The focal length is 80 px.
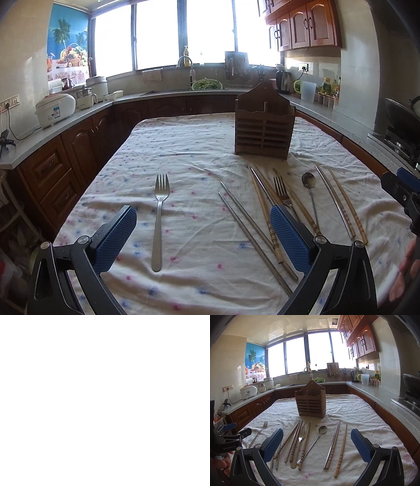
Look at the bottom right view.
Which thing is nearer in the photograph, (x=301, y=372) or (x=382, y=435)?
(x=382, y=435)

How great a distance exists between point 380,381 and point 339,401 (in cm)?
70.0

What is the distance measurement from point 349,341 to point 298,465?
1930mm

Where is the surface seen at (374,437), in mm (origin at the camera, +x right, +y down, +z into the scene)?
(208, 115, 222)

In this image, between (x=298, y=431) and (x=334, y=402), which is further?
(x=334, y=402)

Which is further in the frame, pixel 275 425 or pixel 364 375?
pixel 364 375

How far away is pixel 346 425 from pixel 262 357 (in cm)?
276.0

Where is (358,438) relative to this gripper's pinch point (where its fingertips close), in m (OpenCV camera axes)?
(0.049, 0.003, -0.049)

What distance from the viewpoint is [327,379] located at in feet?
5.824

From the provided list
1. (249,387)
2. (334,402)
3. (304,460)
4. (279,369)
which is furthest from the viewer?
(279,369)

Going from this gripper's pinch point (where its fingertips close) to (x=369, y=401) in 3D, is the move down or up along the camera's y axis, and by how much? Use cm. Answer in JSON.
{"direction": "up", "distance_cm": 7.1}

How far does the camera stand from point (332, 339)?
5.350 feet

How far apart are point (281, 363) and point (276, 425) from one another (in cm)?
227.5

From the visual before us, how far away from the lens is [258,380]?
5.297 feet

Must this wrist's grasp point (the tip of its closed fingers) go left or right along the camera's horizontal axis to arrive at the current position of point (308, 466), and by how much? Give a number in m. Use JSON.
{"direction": "left", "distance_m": 0.022}

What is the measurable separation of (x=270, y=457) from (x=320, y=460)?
167 millimetres

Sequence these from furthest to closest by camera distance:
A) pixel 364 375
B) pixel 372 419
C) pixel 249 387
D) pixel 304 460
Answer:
pixel 249 387 > pixel 364 375 > pixel 372 419 > pixel 304 460

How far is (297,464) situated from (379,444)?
10.29 inches

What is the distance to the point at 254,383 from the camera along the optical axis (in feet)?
4.728

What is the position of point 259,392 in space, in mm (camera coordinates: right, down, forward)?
(-1240, -284, 1427)

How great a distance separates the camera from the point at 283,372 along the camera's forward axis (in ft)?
6.863

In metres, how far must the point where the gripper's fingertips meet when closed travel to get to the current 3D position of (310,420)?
0.269

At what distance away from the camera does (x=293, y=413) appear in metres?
0.489

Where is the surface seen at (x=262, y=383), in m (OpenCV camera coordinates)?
(-1.152, -0.456, 1.395)

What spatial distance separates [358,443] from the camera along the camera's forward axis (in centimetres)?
8.0

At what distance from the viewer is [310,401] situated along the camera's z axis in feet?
1.292

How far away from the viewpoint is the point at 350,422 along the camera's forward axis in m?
0.334
